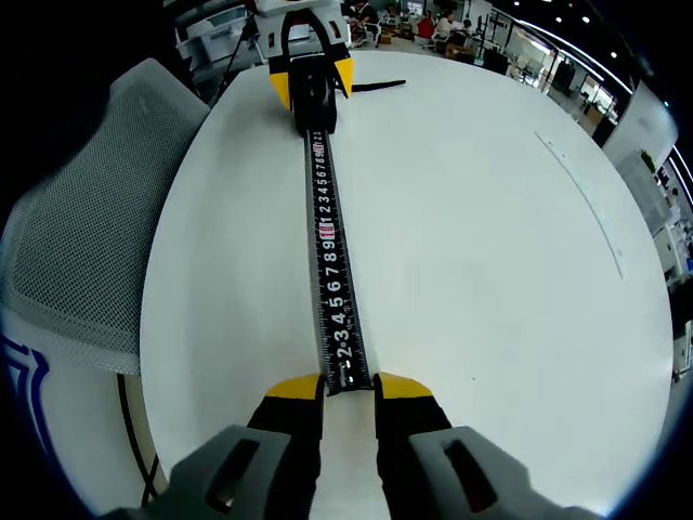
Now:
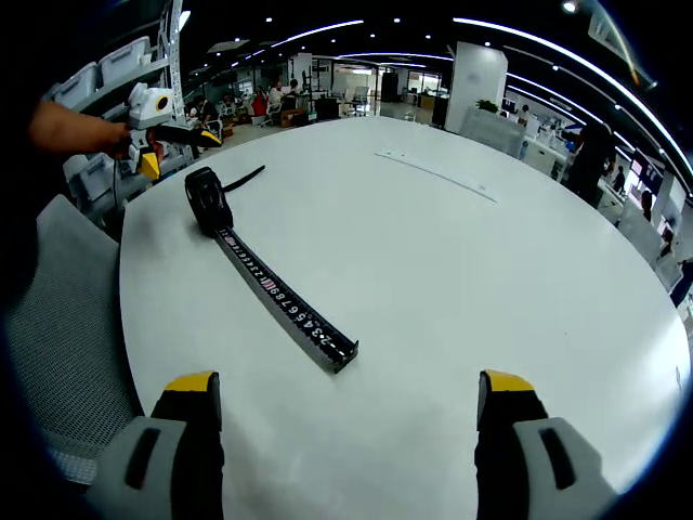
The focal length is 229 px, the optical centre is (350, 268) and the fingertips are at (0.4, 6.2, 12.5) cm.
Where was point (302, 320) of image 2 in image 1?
[333, 291]
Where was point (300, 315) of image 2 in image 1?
[334, 283]
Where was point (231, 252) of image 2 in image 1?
[309, 164]
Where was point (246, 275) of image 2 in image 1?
[311, 202]
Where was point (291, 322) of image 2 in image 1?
[318, 286]
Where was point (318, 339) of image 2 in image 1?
[334, 328]
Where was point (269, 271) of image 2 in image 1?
[338, 212]
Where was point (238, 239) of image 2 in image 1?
[329, 152]
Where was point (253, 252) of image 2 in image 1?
[335, 178]
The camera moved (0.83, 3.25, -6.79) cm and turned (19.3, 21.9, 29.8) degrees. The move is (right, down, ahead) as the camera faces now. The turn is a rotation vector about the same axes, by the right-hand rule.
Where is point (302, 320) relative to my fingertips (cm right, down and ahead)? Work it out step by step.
Same point in image 1: (333, 291)
Lens distortion: small
Corrected for the turn = (333, 291) rotated by (-19.3, -21.9, -29.8) degrees = (275, 412)
Disparity in y = 412 − 320 = 92 px
Pixels from centre = 412 − 268 = 144 px
Depth = (focal length × move down − pixels from centre × move ahead) / disparity = (229 × 3.25 − 144 × (-6.79)) / 92 = (744.25 − (-977.76)) / 92 = 1722.01 / 92 = 18.7 cm
Right of the camera ≈ -4.0 cm
Down from the camera ≈ 4.4 cm
From the fingertips = (right, down, depth) − fingertips = (-4.0, 4.4, 18.7) − (0.4, 6.2, 12.5) = (-4.4, -1.8, 6.2) cm
Between the fingers? no
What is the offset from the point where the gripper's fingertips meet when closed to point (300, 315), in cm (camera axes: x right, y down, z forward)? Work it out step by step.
Same point in image 1: (334, 283)
Lens distortion: small
Corrected for the turn = (334, 283) rotated by (-19.3, -21.9, -29.8) degrees = (271, 402)
Disparity in y = 402 − 315 = 87 px
Pixels from centre = 402 − 268 = 134 px
Depth = (focal length × move down − pixels from centre × move ahead) / disparity = (229 × 3.25 − 134 × (-6.79)) / 87 = (744.25 − (-909.86)) / 87 = 1654.11 / 87 = 19.0 cm
Right of the camera ≈ -4.2 cm
Down from the camera ≈ 4.1 cm
From the fingertips = (right, down, depth) − fingertips = (-4.2, 4.1, 19.0) − (0.4, 6.2, 12.5) = (-4.6, -2.1, 6.5) cm
Between the fingers? no
